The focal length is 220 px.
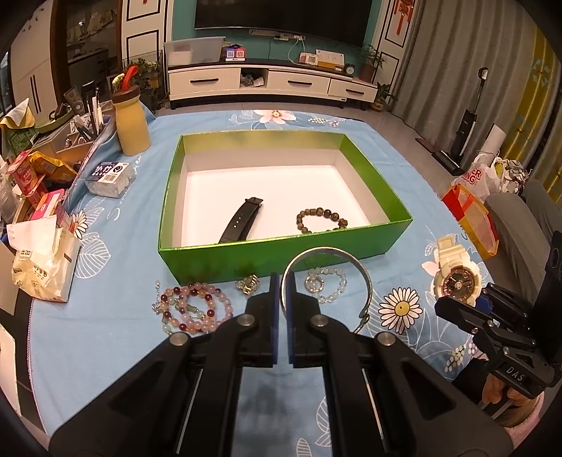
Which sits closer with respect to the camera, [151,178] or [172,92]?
[151,178]

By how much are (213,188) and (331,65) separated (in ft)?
7.225

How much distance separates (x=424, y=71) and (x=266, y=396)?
2.906 m

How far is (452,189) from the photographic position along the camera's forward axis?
0.601 metres

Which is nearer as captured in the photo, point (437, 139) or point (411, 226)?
point (411, 226)

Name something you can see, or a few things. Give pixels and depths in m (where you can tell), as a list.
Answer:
- thin silver bangle [335,251]
- glossy green box [281,251]: 0.203 m

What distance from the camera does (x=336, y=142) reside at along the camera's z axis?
35.7 centimetres

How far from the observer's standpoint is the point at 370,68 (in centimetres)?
178.3

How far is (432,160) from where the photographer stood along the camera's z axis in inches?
63.77

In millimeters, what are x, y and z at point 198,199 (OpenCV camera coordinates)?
(-120, -35, 298)

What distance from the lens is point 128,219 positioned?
0.256 metres

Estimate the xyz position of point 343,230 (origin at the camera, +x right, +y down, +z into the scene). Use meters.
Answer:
(0.060, 0.007, 0.200)

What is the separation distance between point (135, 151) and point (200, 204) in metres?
0.231

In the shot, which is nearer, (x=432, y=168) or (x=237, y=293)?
(x=237, y=293)

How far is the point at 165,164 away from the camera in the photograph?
1.129 ft

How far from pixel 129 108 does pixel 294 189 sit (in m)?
0.354

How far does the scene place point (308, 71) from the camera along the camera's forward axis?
61.78 inches

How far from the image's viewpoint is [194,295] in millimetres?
207
